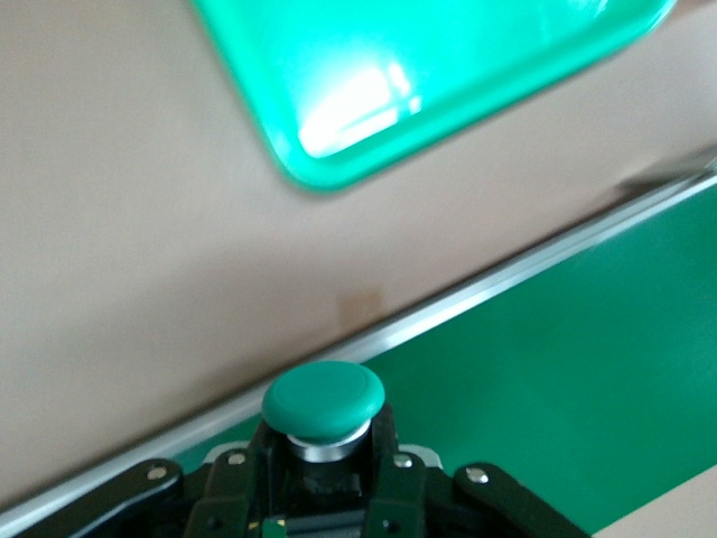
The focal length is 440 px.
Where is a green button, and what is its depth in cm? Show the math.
Pixel: (325, 400)
Opposite edges: (262, 403), (382, 403)
Span in pixels = 382 - 262 = 120 px
Actual span: about 3.8 cm
Depth = focal length * actual span / span in pixels = 440 * 3.8 / 120 = 13.9 cm
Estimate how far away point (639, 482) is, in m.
0.230
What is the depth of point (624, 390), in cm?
22.3
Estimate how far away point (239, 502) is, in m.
0.094
